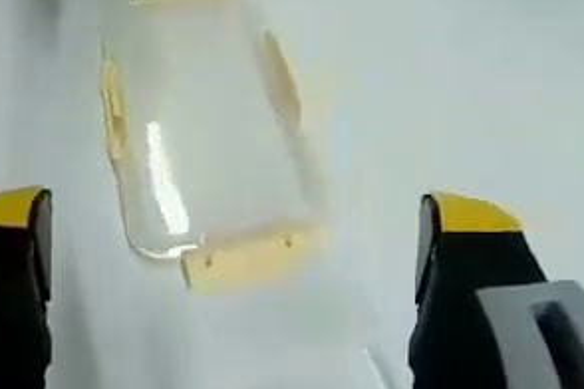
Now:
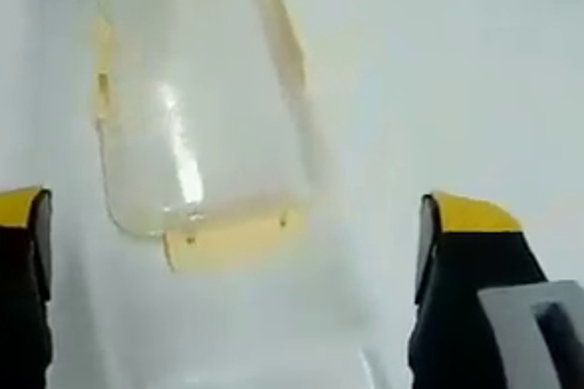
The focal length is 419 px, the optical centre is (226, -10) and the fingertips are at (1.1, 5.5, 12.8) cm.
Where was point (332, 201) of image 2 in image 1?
[333, 222]
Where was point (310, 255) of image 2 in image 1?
[316, 272]
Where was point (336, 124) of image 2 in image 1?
[331, 152]
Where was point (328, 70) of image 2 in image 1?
[321, 105]
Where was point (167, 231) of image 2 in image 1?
[185, 255]
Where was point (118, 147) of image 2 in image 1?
[134, 183]
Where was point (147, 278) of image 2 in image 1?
[167, 298]
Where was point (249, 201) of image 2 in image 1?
[256, 225]
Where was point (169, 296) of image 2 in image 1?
[188, 314]
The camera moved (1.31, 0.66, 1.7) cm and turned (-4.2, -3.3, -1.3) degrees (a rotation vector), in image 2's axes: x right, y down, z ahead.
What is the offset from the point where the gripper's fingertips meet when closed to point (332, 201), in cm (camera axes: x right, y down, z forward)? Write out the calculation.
In image 1: (333, 222)
Lens distortion: too large to triangulate
Depth ≈ 18.5 cm
Right of the camera ≈ 5.3 cm
Down from the camera ≈ 10.5 cm
From the fingertips = (right, down, depth) − fingertips = (5.3, 10.5, 18.5) − (1.1, 5.5, 12.8) = (4.2, 5.0, 5.7) cm
Between the fingers? no
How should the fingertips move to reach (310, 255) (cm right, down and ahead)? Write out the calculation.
In image 1: (316, 272)
Lens distortion: too large to triangulate
Depth ≈ 16.6 cm
Right of the camera ≈ 4.0 cm
Down from the camera ≈ 12.5 cm
From the fingertips = (right, down, depth) − fingertips = (4.0, 12.5, 16.6) − (1.1, 5.5, 12.8) = (2.9, 7.0, 3.8) cm
Between the fingers? no
